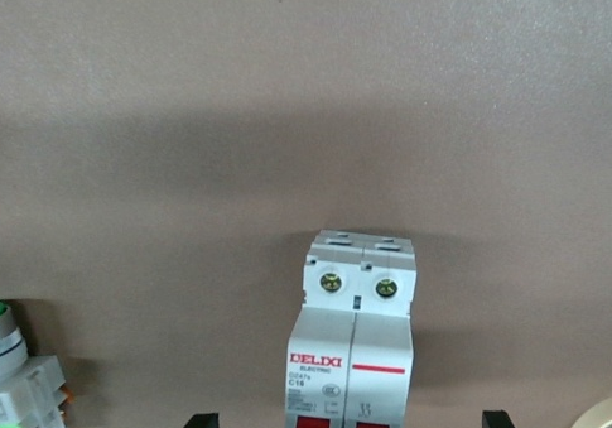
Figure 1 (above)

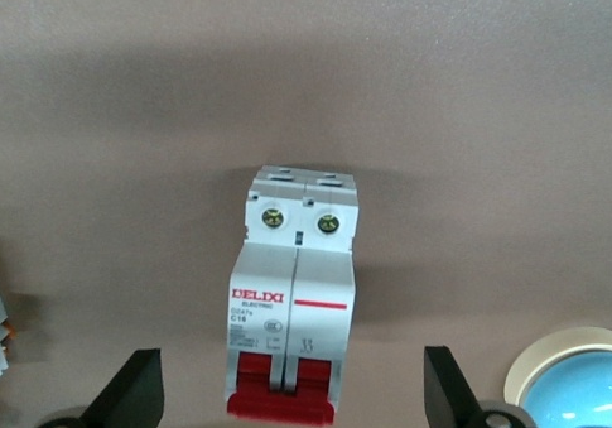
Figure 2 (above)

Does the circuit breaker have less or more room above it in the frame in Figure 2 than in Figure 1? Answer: Less.
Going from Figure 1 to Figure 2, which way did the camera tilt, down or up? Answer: Down.
